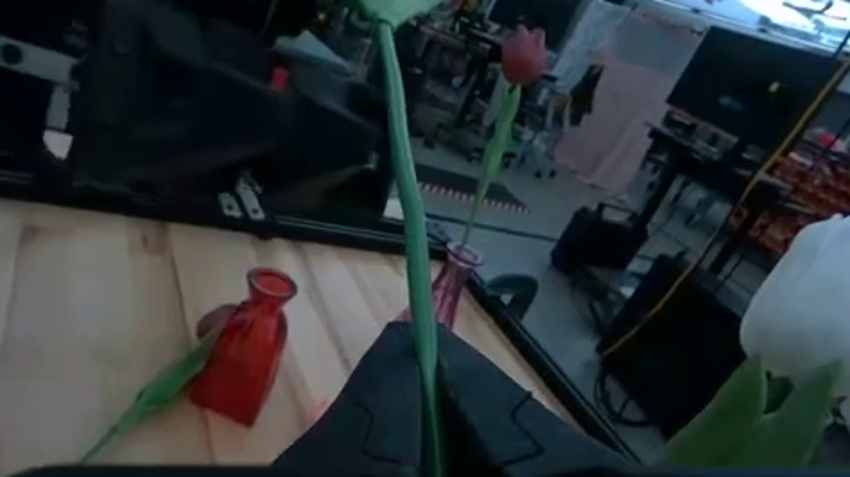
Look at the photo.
Held up as a printed transparency and seen from its reverse side, which side of the red vase located at (234, 384) would the maroon tulip located at (524, 47) be on, right or left? Left
Suppose the maroon tulip located at (524, 47) and the red vase located at (234, 384) trade spots. Would the maroon tulip located at (524, 47) then be the one farther right in the image? No
